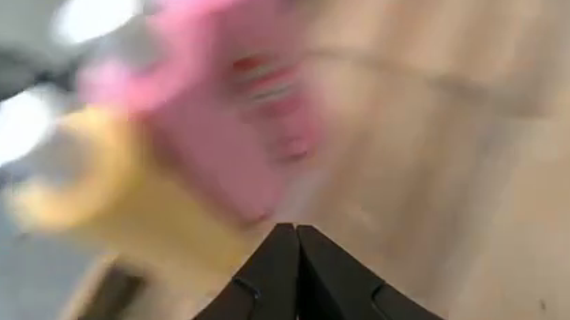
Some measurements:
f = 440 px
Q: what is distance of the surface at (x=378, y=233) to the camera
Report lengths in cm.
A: 25.3cm
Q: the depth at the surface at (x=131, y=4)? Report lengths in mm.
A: 142mm
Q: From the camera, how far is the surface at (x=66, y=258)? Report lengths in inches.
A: 51.6in
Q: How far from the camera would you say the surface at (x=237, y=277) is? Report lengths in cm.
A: 7.5cm
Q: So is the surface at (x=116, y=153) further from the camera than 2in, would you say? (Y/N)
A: Y
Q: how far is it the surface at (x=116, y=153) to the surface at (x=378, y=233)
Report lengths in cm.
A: 15.8cm
